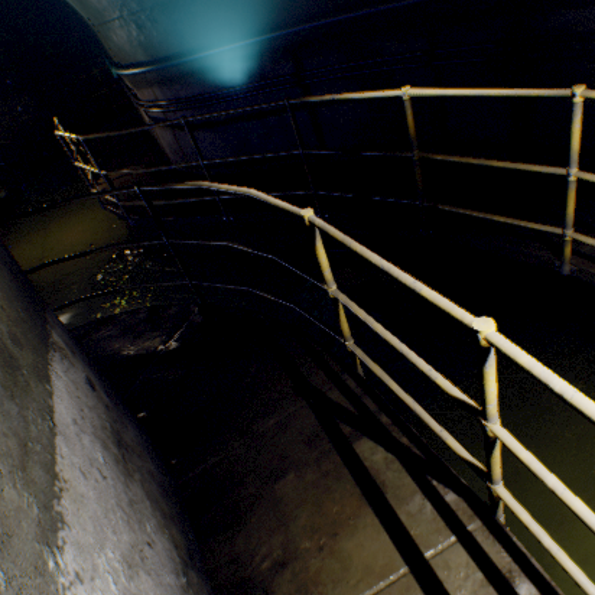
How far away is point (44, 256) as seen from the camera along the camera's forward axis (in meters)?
9.70

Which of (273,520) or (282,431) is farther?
(282,431)

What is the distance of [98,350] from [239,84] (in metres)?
3.94

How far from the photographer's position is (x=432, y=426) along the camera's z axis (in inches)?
92.8

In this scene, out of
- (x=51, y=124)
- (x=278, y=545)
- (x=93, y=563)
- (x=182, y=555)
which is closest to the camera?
(x=93, y=563)

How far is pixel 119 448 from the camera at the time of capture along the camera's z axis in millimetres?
2167

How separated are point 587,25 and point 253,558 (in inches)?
179

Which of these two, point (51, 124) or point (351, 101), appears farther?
point (51, 124)

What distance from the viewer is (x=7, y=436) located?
1237mm

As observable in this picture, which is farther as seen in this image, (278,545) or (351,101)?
(351,101)

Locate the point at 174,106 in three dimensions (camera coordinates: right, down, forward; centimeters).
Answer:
(-178, -275, 699)

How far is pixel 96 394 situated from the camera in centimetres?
229

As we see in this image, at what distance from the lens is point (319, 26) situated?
17.4ft

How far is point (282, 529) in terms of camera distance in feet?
8.04

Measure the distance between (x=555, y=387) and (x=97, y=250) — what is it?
13.7 feet

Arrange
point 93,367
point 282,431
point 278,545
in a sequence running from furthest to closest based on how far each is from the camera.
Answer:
point 282,431 > point 93,367 > point 278,545

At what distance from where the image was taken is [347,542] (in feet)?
7.49

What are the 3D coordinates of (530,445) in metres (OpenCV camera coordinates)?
(1.79, 1.14, 3.40)

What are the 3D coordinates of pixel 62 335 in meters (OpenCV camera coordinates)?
(-1.17, 0.20, 2.36)

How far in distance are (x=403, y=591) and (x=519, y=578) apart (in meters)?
0.51

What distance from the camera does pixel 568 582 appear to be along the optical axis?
8.69 feet

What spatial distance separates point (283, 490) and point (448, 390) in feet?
4.07

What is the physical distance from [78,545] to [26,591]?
0.32 meters
